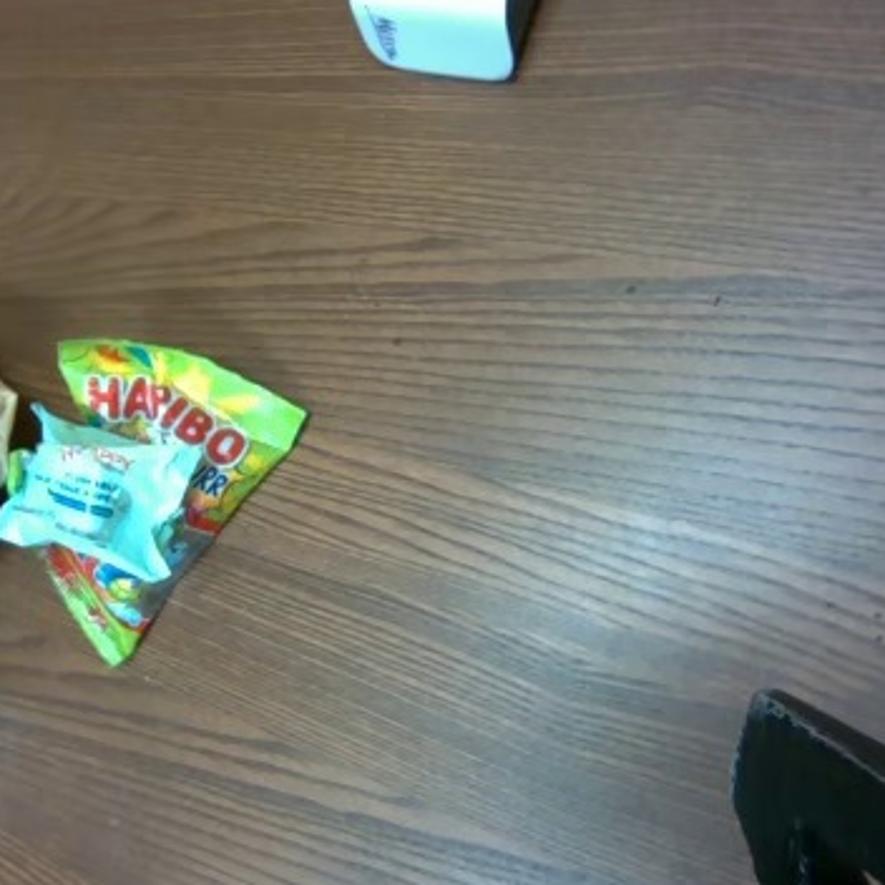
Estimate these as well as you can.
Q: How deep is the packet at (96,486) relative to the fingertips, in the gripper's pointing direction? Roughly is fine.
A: 29 centimeters
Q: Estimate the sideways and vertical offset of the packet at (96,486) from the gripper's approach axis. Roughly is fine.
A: 12 centimeters left, 12 centimeters down
